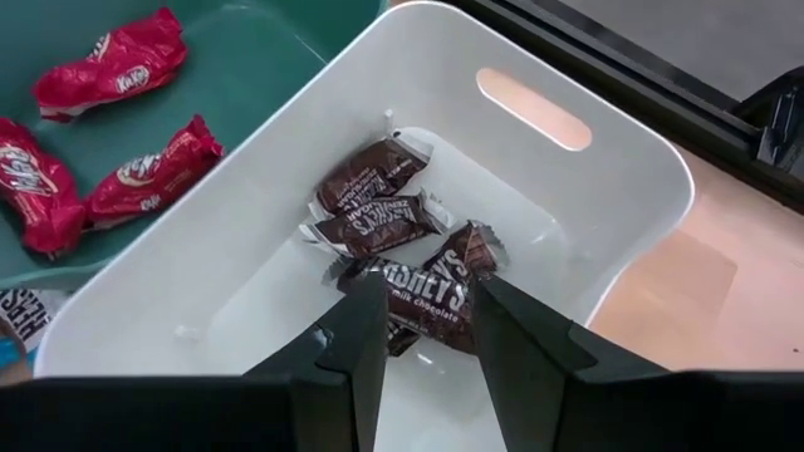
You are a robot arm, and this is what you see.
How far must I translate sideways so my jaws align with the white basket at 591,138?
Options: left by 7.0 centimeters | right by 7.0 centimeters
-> right by 7.0 centimeters
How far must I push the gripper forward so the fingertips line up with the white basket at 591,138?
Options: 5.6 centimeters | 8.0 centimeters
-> 8.0 centimeters
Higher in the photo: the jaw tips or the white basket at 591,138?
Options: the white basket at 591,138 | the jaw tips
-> the white basket at 591,138
